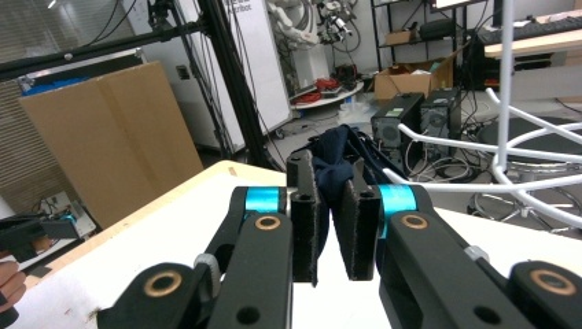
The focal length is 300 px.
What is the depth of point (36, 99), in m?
1.466
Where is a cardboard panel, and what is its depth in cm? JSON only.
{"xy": [103, 137], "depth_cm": 169.3}
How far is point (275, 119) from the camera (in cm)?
258.6
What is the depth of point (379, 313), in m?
0.306
